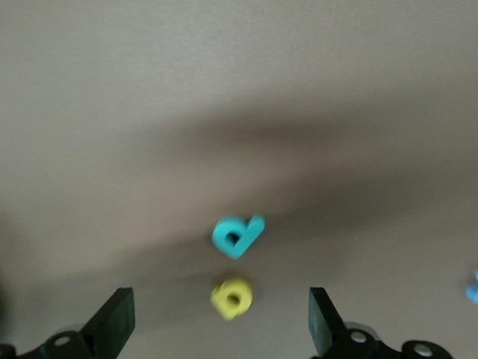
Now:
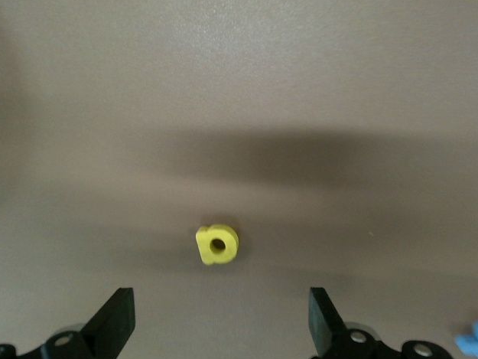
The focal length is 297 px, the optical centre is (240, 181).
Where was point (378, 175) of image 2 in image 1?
[339, 192]
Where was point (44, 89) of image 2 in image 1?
[37, 234]
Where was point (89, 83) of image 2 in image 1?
[72, 215]
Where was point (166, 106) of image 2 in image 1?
[143, 208]
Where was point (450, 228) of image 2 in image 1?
[417, 208]
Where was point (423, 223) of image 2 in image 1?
[393, 213]
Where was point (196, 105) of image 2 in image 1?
[167, 197]
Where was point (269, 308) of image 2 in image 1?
[299, 331]
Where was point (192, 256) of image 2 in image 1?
[216, 316]
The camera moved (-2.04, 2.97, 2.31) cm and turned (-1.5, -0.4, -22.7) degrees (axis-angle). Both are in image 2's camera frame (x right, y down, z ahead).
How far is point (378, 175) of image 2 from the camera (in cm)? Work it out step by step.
Match in image 1: (339, 192)
Lens distortion: small
Corrected for the turn = (339, 192) rotated by (1.5, 0.4, 22.7) degrees = (331, 222)
Disparity in x = 331 - 378 = -47 px
Pixels from centre = 331 - 240 = 91 px
Depth = (focal length × move right - pixels from centre × move ahead) / disparity = (297 × (-2.04) - 91 × 2.31) / (-47) = (-605.88 - 210.21) / (-47) = -816.09 / (-47) = 17.4 cm
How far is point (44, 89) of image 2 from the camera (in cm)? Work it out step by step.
Match in image 1: (37, 234)
Lens distortion: small
Corrected for the turn = (37, 234) rotated by (1.5, 0.4, 22.7) degrees = (37, 145)
Disparity in y = 145 - 89 = 56 px
Pixels from centre = 145 - 181 = -36 px
Depth = (focal length × move down - pixels from centre × move ahead) / disparity = (297 × 2.97 - (-36) × 2.31) / 56 = (882.09 - (-83.16)) / 56 = 965.25 / 56 = 17.2 cm
